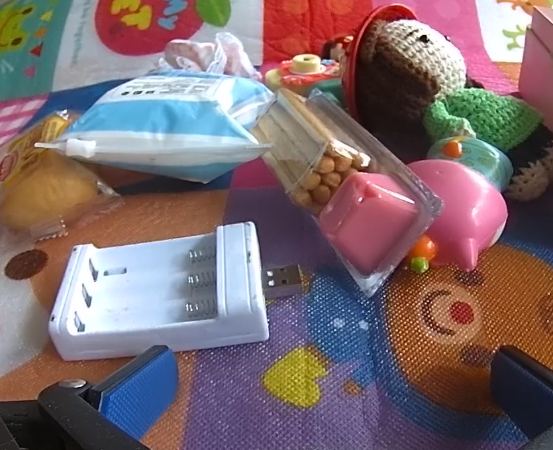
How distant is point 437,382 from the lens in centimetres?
14.6

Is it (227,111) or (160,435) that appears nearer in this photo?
(160,435)

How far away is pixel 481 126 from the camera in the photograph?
214mm

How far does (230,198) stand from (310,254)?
5.8 cm

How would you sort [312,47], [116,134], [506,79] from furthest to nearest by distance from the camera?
1. [312,47]
2. [506,79]
3. [116,134]

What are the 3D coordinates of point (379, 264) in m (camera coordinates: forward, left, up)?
(0.176, -0.037, -0.014)

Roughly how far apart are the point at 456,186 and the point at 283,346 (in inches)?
3.40

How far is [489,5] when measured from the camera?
0.408m

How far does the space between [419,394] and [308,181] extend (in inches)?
3.60

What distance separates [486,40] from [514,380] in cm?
38.0

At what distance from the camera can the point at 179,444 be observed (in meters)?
0.136

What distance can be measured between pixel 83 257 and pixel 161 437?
8.1 cm

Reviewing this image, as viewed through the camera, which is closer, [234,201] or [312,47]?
[234,201]

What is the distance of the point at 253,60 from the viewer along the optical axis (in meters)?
0.410

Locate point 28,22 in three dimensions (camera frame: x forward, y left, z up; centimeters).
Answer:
(45.0, 26.9, 21.4)

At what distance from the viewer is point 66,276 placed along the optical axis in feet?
0.577

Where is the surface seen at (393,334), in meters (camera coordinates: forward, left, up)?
(0.164, -0.040, -0.038)

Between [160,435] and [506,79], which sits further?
[506,79]

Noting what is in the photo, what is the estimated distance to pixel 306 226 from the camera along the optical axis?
0.217 meters

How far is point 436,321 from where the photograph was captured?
167mm

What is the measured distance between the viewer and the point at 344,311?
0.175m

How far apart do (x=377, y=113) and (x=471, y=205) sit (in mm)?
90

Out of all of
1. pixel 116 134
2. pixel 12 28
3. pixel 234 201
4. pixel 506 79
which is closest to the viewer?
pixel 116 134
